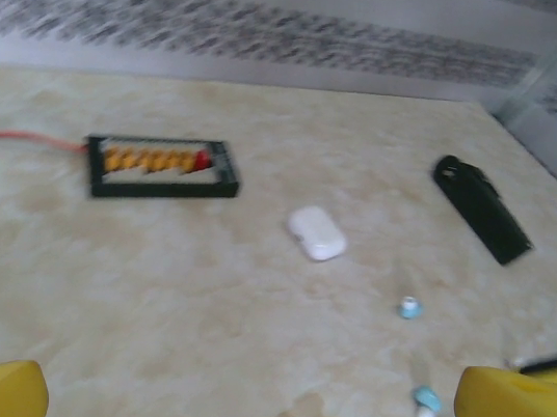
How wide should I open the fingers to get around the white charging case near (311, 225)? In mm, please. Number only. 57
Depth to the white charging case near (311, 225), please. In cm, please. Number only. 39.5
